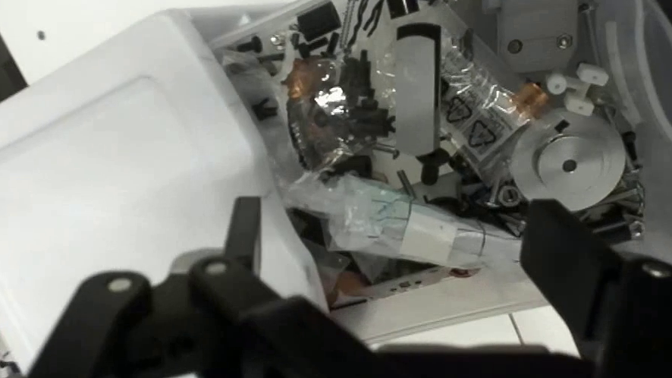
From where the camera stands, is pixel (205, 302) or pixel (552, 69) closer?
pixel (205, 302)
nearer the camera? pixel (588, 243) or pixel (149, 64)
pixel (588, 243)
Quick one: depth of pixel (291, 70)? (in mm)
280 mm
What distance separates pixel (423, 308) from the camera? (in mm)
308 mm
Find the depth of pixel (264, 210). (in mm)
247 mm
Please estimate how far pixel (423, 308) lies from pixel (291, 70). (in mm)
146 mm
